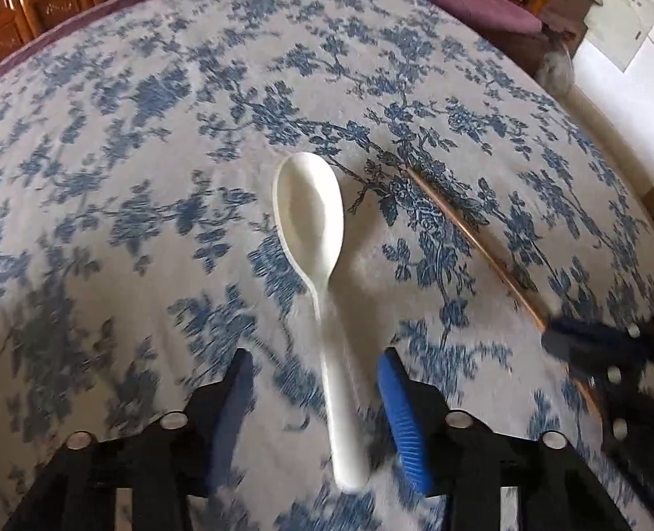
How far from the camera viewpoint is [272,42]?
9.74 inches

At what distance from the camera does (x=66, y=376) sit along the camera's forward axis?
0.124 metres

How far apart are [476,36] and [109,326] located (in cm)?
44.6

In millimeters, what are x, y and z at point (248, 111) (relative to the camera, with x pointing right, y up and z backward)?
(-52, 104, -204)

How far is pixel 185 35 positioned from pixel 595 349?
40.3cm

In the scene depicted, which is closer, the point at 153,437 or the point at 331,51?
the point at 153,437

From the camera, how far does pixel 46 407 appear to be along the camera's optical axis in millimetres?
115

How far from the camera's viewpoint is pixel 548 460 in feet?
0.184

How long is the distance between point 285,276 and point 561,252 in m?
0.173

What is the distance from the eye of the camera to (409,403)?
8.6 centimetres

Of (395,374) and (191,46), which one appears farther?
(191,46)

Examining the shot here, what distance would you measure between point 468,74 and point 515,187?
136 millimetres

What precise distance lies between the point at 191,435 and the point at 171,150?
0.574 ft

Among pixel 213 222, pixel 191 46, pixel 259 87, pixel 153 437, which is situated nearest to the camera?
pixel 153 437

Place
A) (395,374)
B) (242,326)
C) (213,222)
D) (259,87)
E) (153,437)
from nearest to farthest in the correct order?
1. (153,437)
2. (395,374)
3. (242,326)
4. (213,222)
5. (259,87)

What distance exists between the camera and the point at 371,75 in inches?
9.14

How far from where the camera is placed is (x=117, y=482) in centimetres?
5.6

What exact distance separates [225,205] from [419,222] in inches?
4.09

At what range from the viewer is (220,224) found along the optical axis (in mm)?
166

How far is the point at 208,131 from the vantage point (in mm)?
194

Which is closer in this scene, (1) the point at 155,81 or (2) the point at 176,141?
(2) the point at 176,141

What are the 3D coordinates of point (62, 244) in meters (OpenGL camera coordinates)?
(-0.156, 0.013, -0.153)

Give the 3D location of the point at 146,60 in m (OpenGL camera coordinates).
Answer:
(-0.164, 0.192, -0.234)
